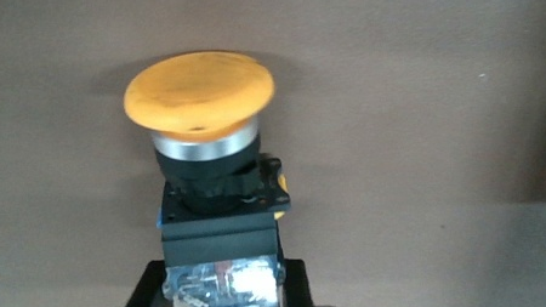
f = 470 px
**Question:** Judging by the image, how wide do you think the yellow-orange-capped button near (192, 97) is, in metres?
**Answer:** Probably around 0.037 metres.

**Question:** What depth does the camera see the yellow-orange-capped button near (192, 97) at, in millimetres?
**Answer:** The camera is 116 millimetres from the yellow-orange-capped button near (192, 97).

